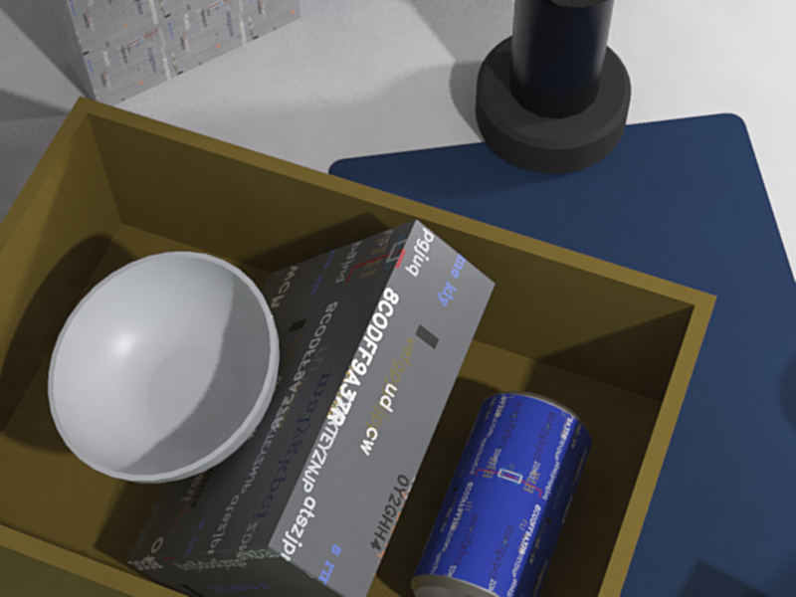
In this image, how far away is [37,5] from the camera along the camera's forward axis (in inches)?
41.87

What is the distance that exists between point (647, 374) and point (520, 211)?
6.02 inches

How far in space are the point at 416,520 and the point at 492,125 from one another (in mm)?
268

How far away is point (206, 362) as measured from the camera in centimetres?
82.2

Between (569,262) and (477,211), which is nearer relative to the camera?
(569,262)

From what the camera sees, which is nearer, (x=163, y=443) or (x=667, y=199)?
(x=163, y=443)

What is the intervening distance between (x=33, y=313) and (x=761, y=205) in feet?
1.519

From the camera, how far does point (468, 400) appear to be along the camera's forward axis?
898 millimetres

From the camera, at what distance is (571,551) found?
849mm

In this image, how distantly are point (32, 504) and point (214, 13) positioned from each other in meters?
0.348

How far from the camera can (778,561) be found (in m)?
0.848

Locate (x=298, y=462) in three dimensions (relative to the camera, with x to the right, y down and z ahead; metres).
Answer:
(-0.048, 0.079, 0.723)

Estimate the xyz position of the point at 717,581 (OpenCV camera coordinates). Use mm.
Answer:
(180, 159, 842)

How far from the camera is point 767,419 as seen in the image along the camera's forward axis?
0.892 m

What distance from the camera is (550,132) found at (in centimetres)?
95.7

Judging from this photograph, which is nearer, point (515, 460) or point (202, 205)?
point (515, 460)

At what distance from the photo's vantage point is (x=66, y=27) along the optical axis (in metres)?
0.970
